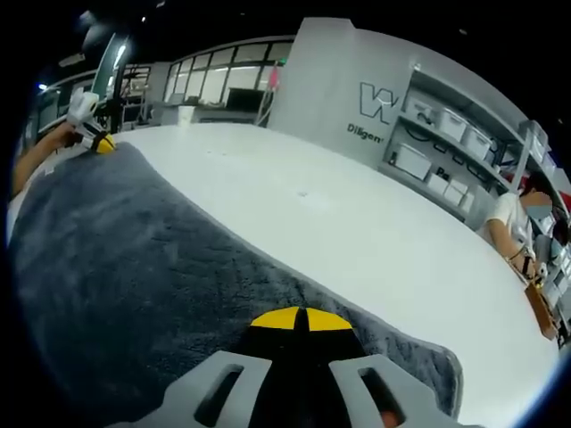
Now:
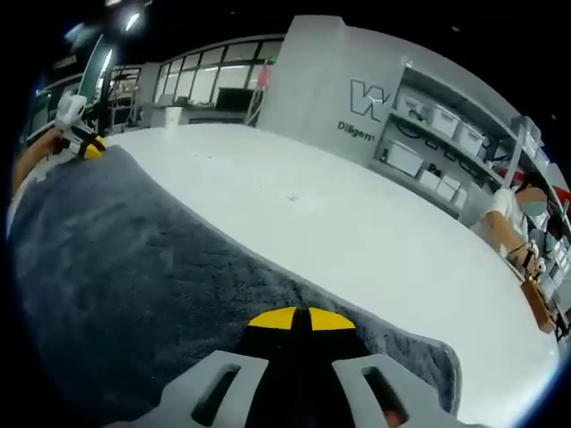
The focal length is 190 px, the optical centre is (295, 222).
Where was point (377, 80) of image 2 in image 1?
[386, 83]
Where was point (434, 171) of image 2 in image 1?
[442, 175]
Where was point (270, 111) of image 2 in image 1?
[281, 112]
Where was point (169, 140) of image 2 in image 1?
[181, 137]
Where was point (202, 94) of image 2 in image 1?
[213, 94]
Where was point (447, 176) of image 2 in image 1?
[455, 180]
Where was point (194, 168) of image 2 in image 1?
[209, 164]
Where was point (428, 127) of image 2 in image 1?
[436, 131]
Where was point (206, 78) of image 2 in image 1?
[216, 79]
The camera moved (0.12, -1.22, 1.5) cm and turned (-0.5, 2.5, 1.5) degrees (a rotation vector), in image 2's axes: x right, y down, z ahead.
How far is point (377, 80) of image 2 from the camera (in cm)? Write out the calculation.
In image 1: (386, 83)
Lens distortion: too large to triangulate
Estimated depth ≈ 172.6 cm
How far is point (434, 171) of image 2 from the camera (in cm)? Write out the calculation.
In image 1: (442, 175)
Lens distortion: too large to triangulate
Estimated depth ≈ 185.9 cm
